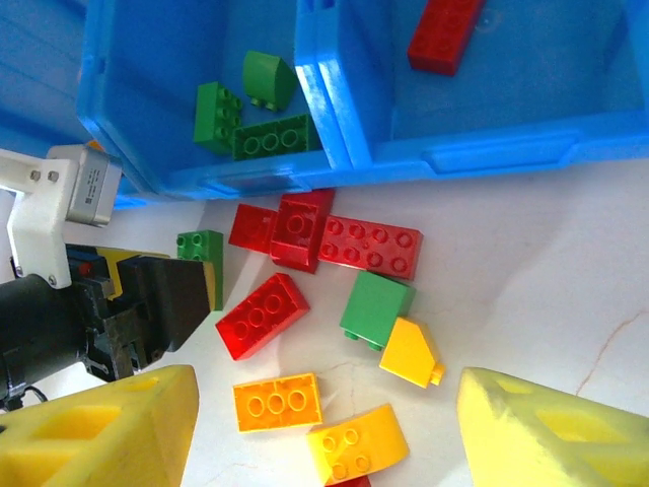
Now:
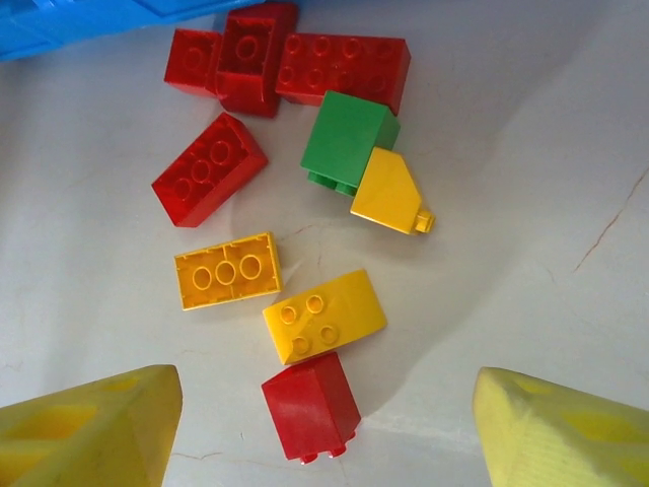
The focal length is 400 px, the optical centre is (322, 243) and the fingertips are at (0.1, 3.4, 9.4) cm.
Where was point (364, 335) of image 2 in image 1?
[391, 464]
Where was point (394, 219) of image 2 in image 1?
[414, 374]
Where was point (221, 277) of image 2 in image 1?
[272, 407]
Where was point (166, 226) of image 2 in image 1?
[225, 358]
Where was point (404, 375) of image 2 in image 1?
out of view
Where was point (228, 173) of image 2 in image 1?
[279, 322]
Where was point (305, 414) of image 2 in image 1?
out of view
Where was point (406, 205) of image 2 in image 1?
[423, 365]
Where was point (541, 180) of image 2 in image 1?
[529, 341]
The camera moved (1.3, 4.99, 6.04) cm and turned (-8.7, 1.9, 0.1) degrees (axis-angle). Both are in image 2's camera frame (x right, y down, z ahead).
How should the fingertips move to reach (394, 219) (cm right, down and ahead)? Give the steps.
In image 1: (414, 374)
Lens distortion: small
Corrected for the turn = (414, 374) rotated by (8.7, -1.9, -0.1) degrees = (397, 309)
Shift in y = 309 - 219 = 90 px
Pixels from centre = 309 - 243 = 66 px
Depth = (focal length * move down - pixels from centre * move ahead) / shift = (400 * 4.99 - 66 * 6.04) / 90 = (1996 - 398.64) / 90 = 1597.36 / 90 = 17.7 cm
Right of the camera = (x - centre x) * depth / focal length = (394 - 322) * 17.7 / 400 = 3.2 cm
Down from the camera = (y - centre y) * depth / focal length = (219 - 243) * 17.7 / 400 = -1.1 cm
Offset = (right, down, depth) - fingertips = (3.2, -1.1, 17.7) - (0.1, 3.4, 9.4) = (3.1, -4.5, 8.3) cm
Between the fingers? no
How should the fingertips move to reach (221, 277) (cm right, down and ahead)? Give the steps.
In image 1: (272, 407)
Lens distortion: small
Corrected for the turn = (272, 407) rotated by (8.7, -1.9, -0.1) degrees = (261, 340)
Shift in y = 340 - 277 = 63 px
Pixels from centre = 340 - 243 = 97 px
Depth = (focal length * move down - pixels from centre * move ahead) / shift = (400 * 4.99 - 97 * 6.04) / 63 = (1996 - 585.88) / 63 = 1410.12 / 63 = 22.4 cm
Right of the camera = (x - centre x) * depth / focal length = (221 - 322) * 22.4 / 400 = -5.7 cm
Down from the camera = (y - centre y) * depth / focal length = (277 - 243) * 22.4 / 400 = 1.9 cm
Offset = (right, down, depth) - fingertips = (-5.7, 1.9, 22.4) - (0.1, 3.4, 9.4) = (-5.8, -1.5, 13.0) cm
Between the fingers? no
